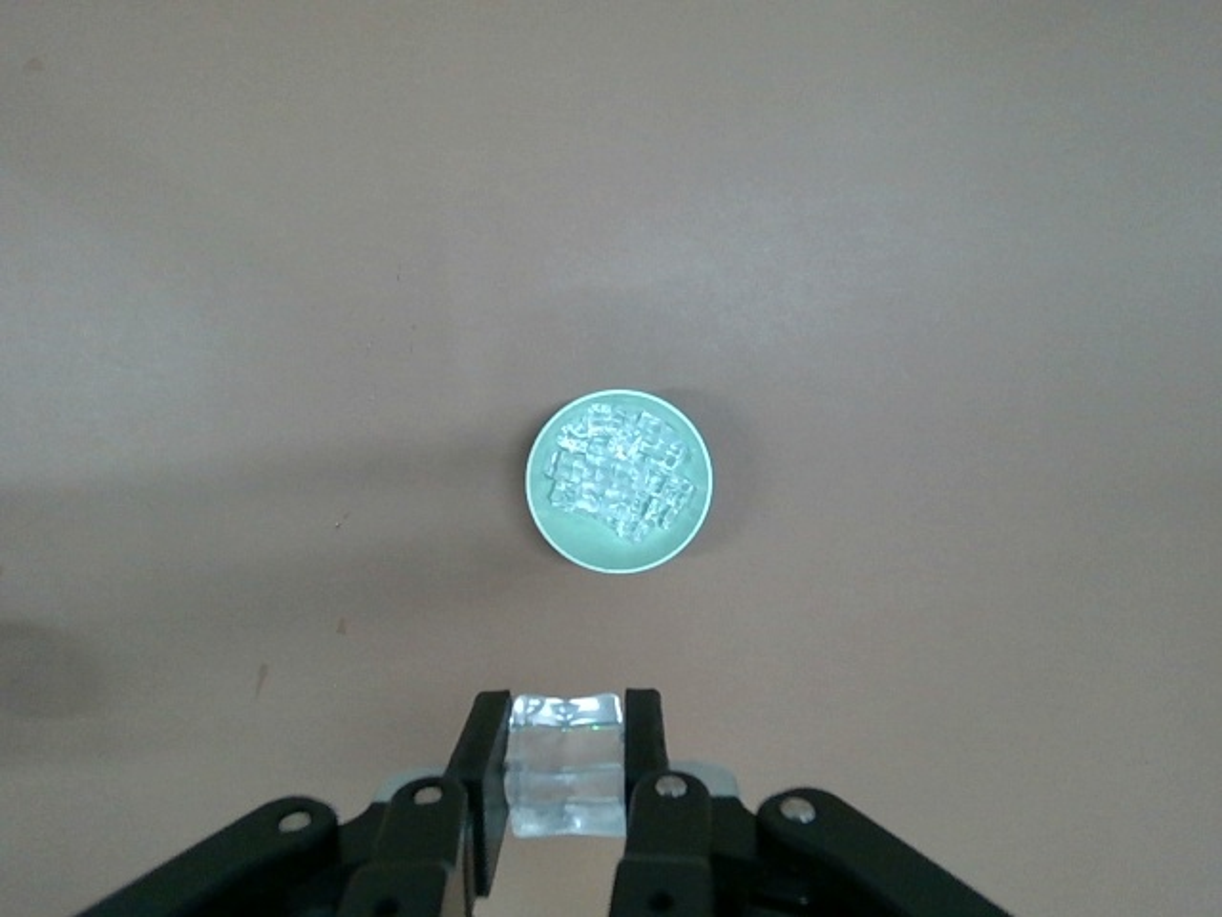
Let me check the distance from the ice cube located at [566, 767] to the bowl located at [554, 522]. (in cm)
42.1 cm

Do you know how wide the bowl is (cm)?
13.7 cm

How far does the camera sit from the bowl (cm)?
55.6 cm

